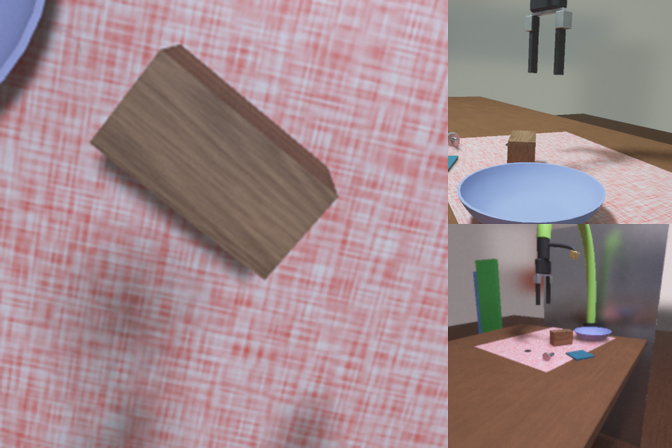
Depth-wise, how much farther is the spot at (x=432, y=78) than the block at (x=216, y=160), in centimeters? Number only.
Answer: 4.1
So how far is the spot at (x=352, y=231) from the block at (x=216, y=160), in centimeters? Number only.
Answer: 9.1
Need depth of the spot at (x=352, y=231) from the camera. [centimeters] Number only.
Answer: 32.8
How far is the spot at (x=56, y=211) from where the picture was taken, in centimeters? Number only.
Answer: 33.5
Please tell me the depth of the spot at (x=337, y=58) as seen from the camera. [centimeters] Number only.
Answer: 30.9
At what distance from the camera does the spot at (x=203, y=248) appear, in centimeters? Number only.
Answer: 33.5
What distance separates the spot at (x=300, y=39) from the camera, in centimeters? Number only.
Answer: 30.8
